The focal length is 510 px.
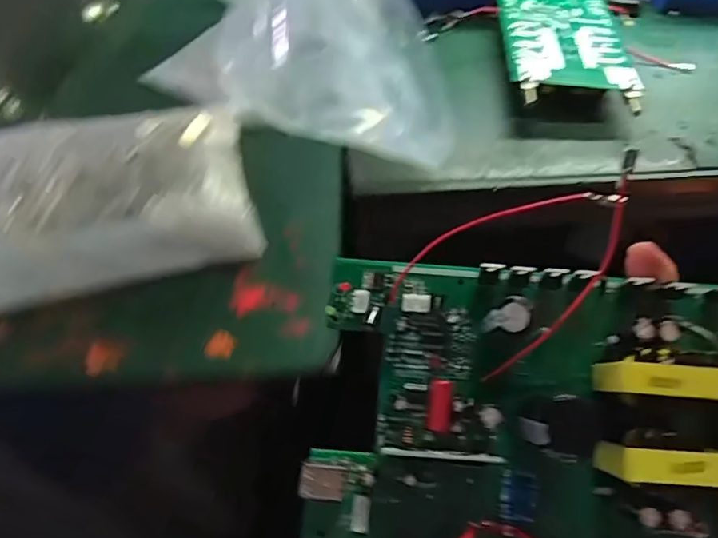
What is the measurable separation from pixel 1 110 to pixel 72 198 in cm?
187.6

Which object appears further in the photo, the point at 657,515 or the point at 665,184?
the point at 665,184

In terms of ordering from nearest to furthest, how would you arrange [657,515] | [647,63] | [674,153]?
[657,515]
[674,153]
[647,63]

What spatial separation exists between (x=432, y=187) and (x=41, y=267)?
0.297 m

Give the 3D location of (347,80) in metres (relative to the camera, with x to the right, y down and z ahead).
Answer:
(-0.011, -0.220, 0.587)

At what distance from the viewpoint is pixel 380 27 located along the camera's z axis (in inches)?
21.27

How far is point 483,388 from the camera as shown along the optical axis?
0.755 feet

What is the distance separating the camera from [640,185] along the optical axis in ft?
1.437

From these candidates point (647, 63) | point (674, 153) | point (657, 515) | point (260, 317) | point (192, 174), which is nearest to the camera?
point (657, 515)

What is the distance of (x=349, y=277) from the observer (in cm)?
24.9

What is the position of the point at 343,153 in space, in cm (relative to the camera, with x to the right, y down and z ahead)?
(-1.1, -10.2, 44.3)

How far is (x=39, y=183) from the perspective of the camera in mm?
383

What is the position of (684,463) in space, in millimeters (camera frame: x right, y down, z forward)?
(124, 74, 182)

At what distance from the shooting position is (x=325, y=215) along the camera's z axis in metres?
0.414

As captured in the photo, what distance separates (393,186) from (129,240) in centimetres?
20.7

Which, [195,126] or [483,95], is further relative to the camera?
[483,95]

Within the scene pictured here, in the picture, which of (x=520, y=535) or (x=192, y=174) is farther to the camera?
(x=192, y=174)

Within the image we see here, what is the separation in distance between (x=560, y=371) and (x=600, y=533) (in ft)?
0.245

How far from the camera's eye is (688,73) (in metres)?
0.541

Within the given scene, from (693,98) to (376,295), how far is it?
1.606 ft

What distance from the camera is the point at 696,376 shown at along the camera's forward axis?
18.8cm

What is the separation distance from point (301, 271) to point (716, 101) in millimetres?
485

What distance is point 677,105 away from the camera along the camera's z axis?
49.9 cm
